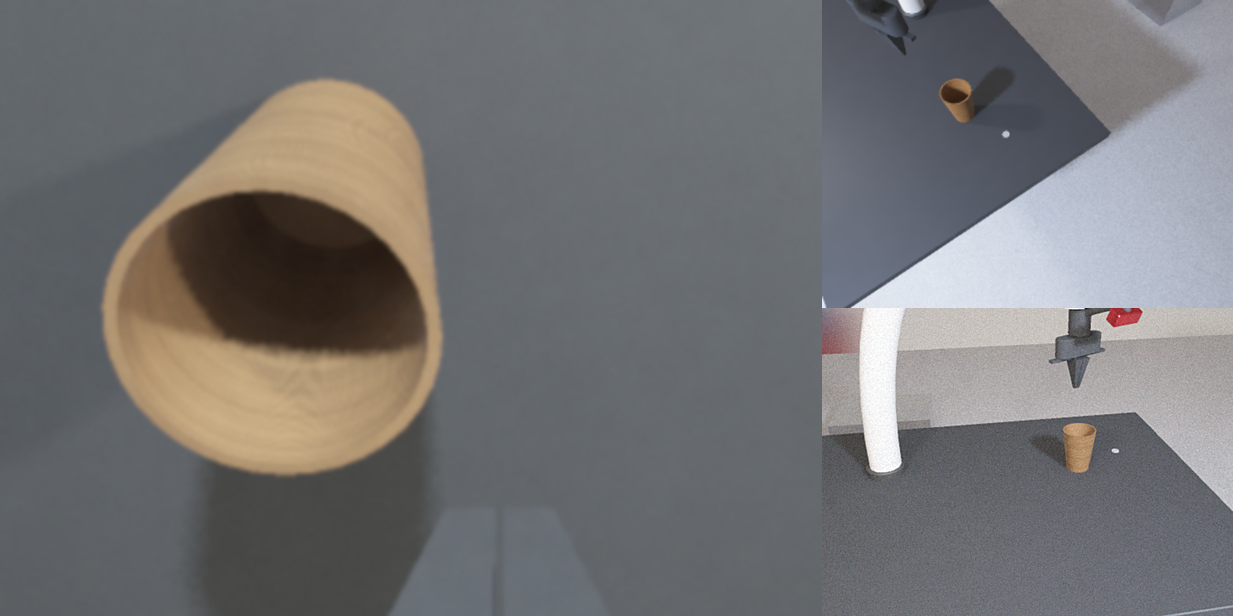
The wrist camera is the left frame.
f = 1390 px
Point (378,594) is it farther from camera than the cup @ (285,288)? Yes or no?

Yes

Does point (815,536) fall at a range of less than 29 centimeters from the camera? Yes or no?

No

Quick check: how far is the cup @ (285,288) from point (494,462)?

101 millimeters

